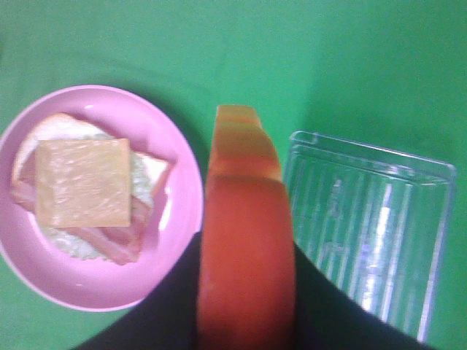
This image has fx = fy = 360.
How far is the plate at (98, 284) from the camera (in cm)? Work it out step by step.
Real span ≈ 20.9 cm
Edge pixels: (101, 85), (101, 310)
Span in the image = 310 - 85 = 225 px
Distance from the camera = focal length * real span / span in the image = 360 * 20.9 / 225 = 33.4 cm
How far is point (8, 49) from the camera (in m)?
0.387
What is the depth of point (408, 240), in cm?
34.0
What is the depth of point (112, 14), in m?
0.378
